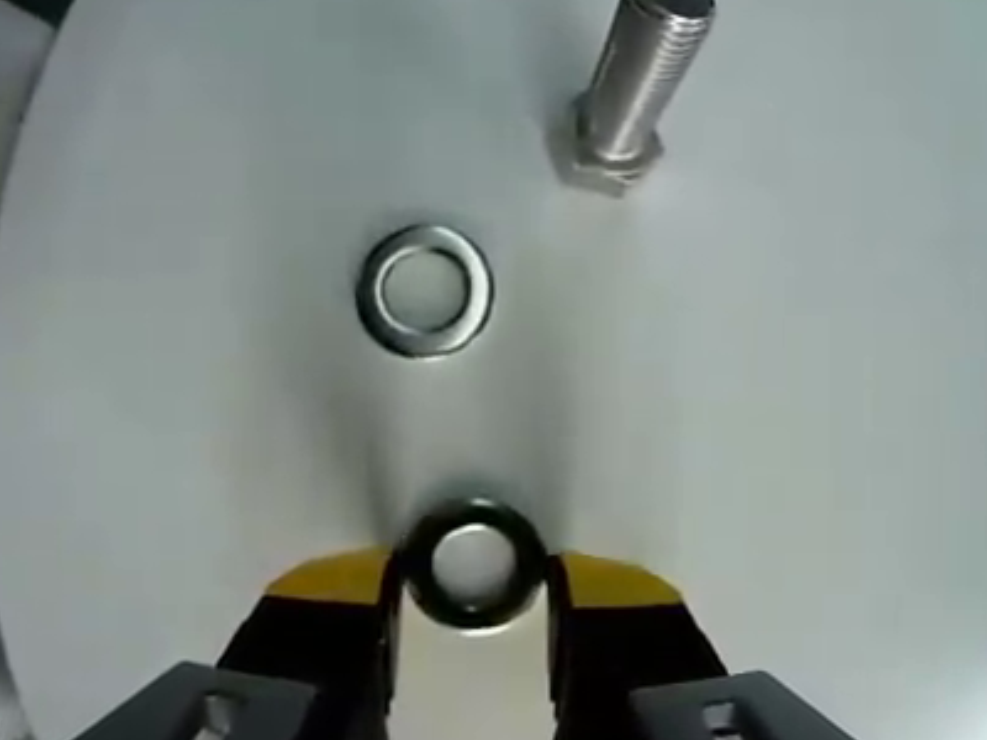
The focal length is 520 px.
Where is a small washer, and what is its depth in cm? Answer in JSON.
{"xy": [408, 341], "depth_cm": 13.1}
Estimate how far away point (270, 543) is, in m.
0.122
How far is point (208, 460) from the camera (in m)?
0.127
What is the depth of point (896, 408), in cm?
12.5
